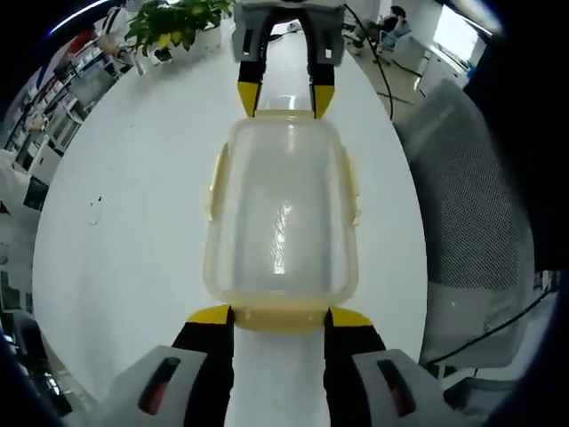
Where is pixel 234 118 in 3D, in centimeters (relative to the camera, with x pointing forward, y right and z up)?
(29.5, -8.4, 18.1)

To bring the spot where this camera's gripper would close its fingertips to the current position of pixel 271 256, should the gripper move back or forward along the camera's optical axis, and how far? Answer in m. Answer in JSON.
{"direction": "forward", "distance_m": 0.036}

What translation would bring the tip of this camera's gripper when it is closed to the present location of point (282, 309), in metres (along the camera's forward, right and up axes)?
(-0.019, 0.003, -0.004)

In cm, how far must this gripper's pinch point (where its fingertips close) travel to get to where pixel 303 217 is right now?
7.6

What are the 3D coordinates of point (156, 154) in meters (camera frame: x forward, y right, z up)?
(0.275, -0.231, 0.120)

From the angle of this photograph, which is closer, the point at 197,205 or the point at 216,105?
the point at 197,205

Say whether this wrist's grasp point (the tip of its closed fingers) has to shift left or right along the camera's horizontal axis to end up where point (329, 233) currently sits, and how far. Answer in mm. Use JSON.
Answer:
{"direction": "right", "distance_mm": 46}

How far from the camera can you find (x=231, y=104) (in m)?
0.311

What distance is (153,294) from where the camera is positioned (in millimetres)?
197

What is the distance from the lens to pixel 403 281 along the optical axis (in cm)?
20.1

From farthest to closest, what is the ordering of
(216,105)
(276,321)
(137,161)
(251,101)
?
(216,105), (137,161), (251,101), (276,321)

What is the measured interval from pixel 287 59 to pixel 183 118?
0.343m

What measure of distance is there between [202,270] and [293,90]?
1.223ft

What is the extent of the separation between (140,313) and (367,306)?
1.001 ft

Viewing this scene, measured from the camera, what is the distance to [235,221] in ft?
0.569

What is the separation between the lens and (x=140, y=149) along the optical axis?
0.931ft

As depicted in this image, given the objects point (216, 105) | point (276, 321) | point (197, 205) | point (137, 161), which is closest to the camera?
point (276, 321)

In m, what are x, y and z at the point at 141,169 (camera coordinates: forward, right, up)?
(0.266, -0.255, 0.092)

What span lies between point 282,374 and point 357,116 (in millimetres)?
429

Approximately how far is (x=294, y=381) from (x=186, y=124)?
1.462ft

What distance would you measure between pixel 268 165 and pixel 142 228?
0.212 m

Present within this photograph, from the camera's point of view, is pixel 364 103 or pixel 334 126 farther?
pixel 364 103

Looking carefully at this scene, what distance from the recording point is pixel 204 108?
1.024 ft

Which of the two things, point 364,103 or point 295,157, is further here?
point 364,103

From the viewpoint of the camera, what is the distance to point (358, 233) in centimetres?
22.4

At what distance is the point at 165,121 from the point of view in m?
0.307

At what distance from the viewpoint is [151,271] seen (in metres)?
0.208
